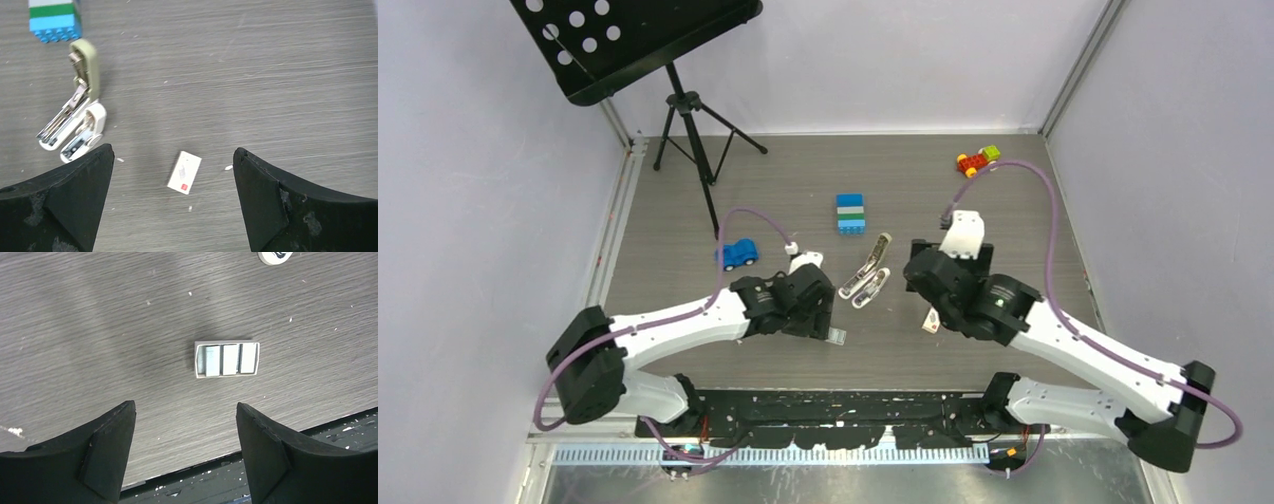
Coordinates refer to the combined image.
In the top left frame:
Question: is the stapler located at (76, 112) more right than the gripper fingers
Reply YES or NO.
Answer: NO

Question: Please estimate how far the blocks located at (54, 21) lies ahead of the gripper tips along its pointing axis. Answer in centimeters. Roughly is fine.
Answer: 25

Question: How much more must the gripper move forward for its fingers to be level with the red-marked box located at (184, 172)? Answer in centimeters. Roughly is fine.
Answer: 7

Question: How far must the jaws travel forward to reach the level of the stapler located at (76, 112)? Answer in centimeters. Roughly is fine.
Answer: 13

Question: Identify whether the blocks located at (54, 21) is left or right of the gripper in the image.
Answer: left

